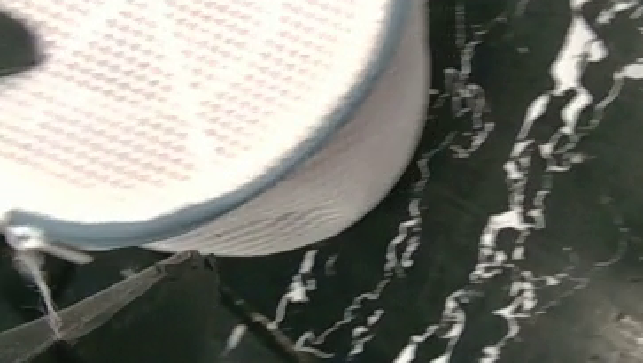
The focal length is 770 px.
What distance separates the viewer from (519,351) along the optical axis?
0.309 m

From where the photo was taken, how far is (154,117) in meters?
0.233

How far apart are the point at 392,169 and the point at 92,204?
13.2 cm

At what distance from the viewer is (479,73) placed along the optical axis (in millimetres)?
323

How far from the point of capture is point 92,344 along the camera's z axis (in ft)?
0.349

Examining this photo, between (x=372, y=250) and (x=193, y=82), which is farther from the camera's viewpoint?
(x=372, y=250)

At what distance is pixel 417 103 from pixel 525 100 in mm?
46

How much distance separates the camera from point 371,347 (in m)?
0.349

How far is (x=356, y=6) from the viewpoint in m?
0.227

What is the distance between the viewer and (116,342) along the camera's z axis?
113mm

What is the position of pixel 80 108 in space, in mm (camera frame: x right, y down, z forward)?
(-67, -21, 236)

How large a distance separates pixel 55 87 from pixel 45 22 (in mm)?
20

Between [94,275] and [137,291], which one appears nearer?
[137,291]

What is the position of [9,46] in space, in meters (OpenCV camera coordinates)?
(-0.085, -0.038, 0.234)

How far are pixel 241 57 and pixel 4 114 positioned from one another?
0.067 m

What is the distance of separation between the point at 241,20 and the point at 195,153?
0.140ft

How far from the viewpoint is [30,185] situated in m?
0.228

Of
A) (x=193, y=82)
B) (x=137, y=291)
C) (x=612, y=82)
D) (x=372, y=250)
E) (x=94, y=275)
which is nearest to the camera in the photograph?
(x=137, y=291)

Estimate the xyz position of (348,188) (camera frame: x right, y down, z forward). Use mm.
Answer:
(11, 3, 282)

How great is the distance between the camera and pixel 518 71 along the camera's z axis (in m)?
0.313

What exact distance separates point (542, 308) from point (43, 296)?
294 mm

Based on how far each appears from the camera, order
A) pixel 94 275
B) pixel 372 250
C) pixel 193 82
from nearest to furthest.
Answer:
1. pixel 193 82
2. pixel 372 250
3. pixel 94 275
